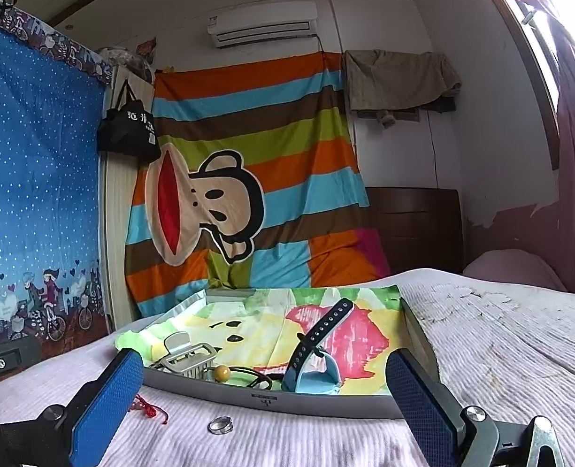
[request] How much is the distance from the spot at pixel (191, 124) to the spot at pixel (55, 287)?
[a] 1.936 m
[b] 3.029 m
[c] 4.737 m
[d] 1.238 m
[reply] d
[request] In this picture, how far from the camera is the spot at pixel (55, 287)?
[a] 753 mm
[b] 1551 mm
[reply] a
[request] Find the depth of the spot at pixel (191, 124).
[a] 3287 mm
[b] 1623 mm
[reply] b
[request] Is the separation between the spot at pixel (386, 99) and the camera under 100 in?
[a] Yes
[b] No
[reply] a
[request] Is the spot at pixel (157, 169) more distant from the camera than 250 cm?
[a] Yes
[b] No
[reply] b
